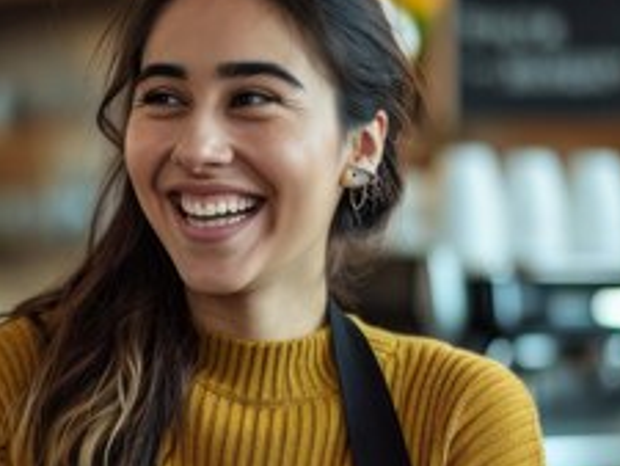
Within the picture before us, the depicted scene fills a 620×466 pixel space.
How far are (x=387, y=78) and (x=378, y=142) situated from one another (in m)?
0.06

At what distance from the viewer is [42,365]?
1725mm

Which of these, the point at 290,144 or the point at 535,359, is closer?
the point at 290,144

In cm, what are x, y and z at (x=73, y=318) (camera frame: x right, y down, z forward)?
(-21, 8, 177)

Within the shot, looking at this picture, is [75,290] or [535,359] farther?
[535,359]

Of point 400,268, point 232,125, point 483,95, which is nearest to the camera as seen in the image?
point 232,125

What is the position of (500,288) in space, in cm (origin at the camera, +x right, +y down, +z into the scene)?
(28, 8, 306)

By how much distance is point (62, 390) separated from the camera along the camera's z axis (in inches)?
66.9

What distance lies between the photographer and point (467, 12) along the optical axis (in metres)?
5.00

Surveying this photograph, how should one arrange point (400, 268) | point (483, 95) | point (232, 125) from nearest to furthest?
point (232, 125) < point (400, 268) < point (483, 95)

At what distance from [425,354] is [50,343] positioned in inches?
12.8

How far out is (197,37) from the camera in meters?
1.70

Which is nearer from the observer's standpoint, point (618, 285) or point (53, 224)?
point (618, 285)

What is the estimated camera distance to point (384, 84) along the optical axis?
1.82m

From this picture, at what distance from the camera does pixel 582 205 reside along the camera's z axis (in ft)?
11.7

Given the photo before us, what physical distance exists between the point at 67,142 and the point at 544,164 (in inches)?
88.6

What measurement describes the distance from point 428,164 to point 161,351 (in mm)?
3251

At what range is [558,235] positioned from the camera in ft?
11.5

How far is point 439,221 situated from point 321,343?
1.72m

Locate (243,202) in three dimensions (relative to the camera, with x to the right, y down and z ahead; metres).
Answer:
(-0.06, -0.03, 1.70)

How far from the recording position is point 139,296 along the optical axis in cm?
178

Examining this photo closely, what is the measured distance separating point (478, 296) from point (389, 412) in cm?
136

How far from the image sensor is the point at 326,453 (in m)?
1.70
